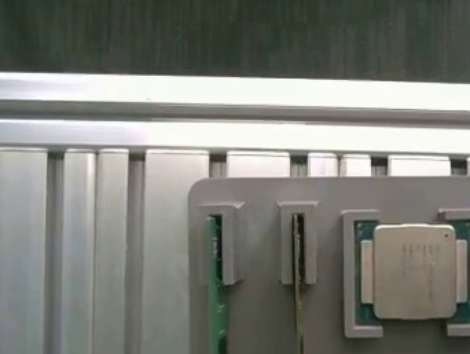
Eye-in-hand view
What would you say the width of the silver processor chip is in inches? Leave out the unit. 1.5
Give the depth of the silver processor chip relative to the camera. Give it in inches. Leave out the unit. 9.7
